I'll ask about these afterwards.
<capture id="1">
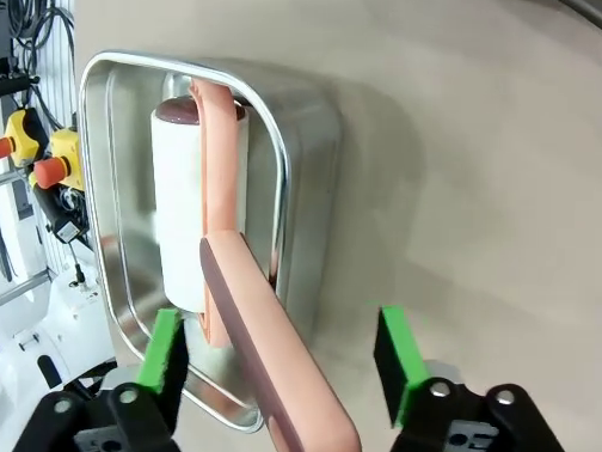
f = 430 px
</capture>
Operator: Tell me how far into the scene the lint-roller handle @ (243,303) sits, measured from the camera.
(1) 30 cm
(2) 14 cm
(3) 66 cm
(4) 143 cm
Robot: 2
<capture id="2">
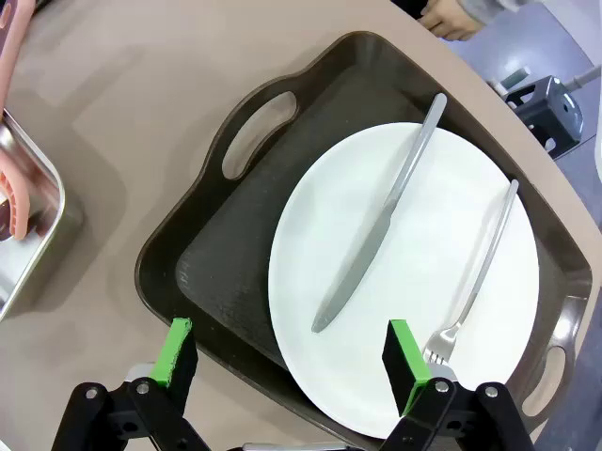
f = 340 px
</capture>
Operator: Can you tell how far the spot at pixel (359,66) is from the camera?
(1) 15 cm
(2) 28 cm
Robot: 2
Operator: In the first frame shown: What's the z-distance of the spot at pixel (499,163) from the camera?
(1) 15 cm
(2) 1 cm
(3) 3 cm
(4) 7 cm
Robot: 1
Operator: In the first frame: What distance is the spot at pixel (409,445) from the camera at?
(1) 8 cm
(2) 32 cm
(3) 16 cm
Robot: 1
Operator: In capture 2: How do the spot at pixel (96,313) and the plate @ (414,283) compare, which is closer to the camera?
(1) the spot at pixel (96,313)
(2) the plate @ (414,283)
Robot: 1
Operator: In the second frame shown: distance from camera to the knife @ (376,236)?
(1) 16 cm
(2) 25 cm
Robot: 2
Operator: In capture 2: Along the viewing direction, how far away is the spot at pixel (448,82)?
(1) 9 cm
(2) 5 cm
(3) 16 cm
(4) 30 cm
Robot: 4
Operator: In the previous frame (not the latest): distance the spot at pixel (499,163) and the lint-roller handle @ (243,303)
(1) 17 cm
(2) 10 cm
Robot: 2
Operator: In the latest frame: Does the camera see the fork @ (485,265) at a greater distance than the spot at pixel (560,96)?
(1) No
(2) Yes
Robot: 1
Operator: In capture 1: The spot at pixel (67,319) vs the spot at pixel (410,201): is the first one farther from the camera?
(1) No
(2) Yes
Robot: 2
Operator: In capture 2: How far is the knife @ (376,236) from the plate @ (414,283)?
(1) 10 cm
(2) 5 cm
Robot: 2
